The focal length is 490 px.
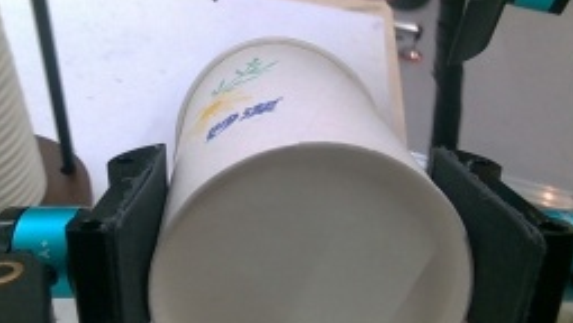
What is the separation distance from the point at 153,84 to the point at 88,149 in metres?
0.082

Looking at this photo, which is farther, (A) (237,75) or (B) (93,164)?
(B) (93,164)

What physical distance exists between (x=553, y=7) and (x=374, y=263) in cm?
9.8

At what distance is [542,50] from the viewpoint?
6.534ft

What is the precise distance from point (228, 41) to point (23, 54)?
15.9 cm

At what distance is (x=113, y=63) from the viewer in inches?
14.14

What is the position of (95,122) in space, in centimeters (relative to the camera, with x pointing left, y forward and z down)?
(12.2, 30.5, -2.5)

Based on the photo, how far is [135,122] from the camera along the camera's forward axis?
31.1cm

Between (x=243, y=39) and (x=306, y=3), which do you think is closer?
(x=243, y=39)

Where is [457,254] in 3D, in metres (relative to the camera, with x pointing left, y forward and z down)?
(-0.027, 0.078, 0.015)

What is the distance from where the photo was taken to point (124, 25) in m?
0.406

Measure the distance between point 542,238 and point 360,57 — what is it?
0.368 meters

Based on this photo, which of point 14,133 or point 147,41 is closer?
point 14,133

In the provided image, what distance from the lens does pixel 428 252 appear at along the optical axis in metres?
0.077

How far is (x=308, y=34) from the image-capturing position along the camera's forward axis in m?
0.442

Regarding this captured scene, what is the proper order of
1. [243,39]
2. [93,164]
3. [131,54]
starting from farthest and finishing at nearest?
[243,39] > [131,54] > [93,164]

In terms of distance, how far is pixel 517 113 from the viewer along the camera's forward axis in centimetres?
158.9

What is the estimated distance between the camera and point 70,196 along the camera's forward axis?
241mm

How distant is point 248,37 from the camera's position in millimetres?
422

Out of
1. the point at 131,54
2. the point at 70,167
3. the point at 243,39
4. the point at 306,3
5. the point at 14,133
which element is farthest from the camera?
the point at 306,3

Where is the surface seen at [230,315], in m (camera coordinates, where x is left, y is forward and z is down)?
(0.009, 0.080, 0.026)

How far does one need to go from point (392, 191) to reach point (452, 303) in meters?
0.025

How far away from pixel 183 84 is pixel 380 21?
0.228 m
